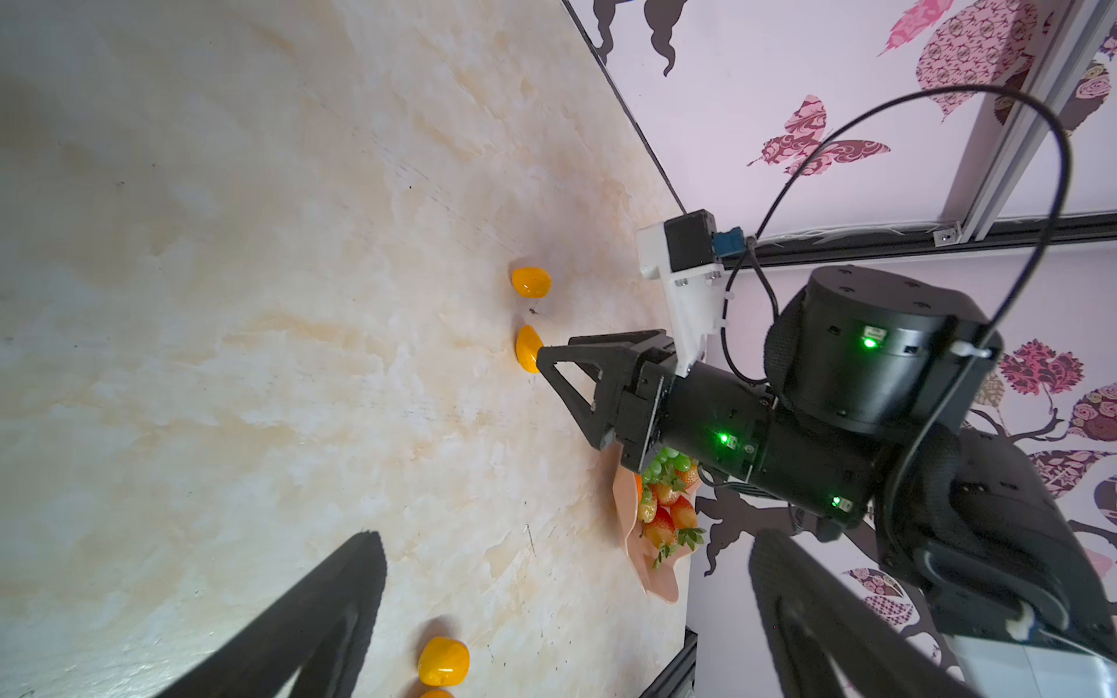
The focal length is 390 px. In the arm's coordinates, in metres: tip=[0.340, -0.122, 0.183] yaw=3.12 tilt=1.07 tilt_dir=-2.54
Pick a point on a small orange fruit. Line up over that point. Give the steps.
Small orange fruit: at (444, 660)
Going straight down, the gripper lands at: (278, 460)
Error right in the image ≈ 0.092 m
Error up in the image ≈ -0.134 m
Image right, in the arm's axes = (cos(yaw), sin(yaw)) = (cos(3.12), sin(3.12)) = (-1.000, 0.022)
Image up, in the arm's axes = (-sin(yaw), cos(yaw)) = (-0.022, -1.000)
Move = error right × image right + error up × image up = 0.092 × (-1.000, 0.022) + (-0.134) × (-0.022, -1.000) = (-0.089, 0.136) m
Target = tip + move = (0.340, -0.122) + (-0.089, 0.136) = (0.251, 0.014) m
Length of the move = √((-0.089)² + 0.136²) = 0.163 m
Lined up already (within 0.02 m)? 0.163 ≥ 0.02, so no
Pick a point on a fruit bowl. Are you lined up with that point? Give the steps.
Fruit bowl: at (657, 577)
Going straight down, the gripper lands at: (278, 460)
Error right in the image ≈ 0.383 m
Error up in the image ≈ -0.198 m
Image right, in the arm's axes = (cos(yaw), sin(yaw)) = (cos(3.12), sin(3.12)) = (-1.000, 0.022)
Image up, in the arm's axes = (-sin(yaw), cos(yaw)) = (-0.022, -1.000)
Move = error right × image right + error up × image up = 0.383 × (-1.000, 0.022) + (-0.198) × (-0.022, -1.000) = (-0.379, 0.206) m
Target = tip + move = (0.340, -0.122) + (-0.379, 0.206) = (-0.039, 0.084) m
Length of the move = √((-0.379)² + 0.206²) = 0.431 m
Lined up (within 0.02 m)? 0.431 ≥ 0.02, so no
